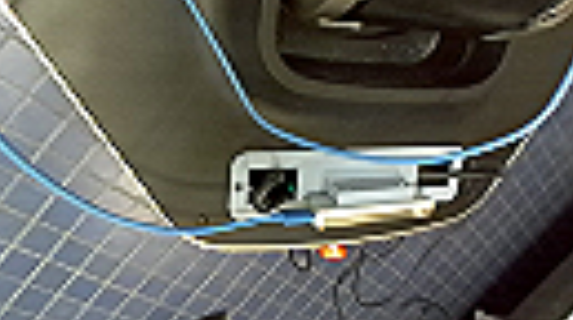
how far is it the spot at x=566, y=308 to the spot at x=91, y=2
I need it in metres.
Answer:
1.065 metres
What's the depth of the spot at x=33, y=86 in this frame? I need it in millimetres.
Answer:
489 millimetres
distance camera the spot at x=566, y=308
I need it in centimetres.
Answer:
87.1 centimetres
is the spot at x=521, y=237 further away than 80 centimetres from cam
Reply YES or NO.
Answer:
YES
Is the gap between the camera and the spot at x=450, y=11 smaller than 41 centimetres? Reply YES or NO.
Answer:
YES
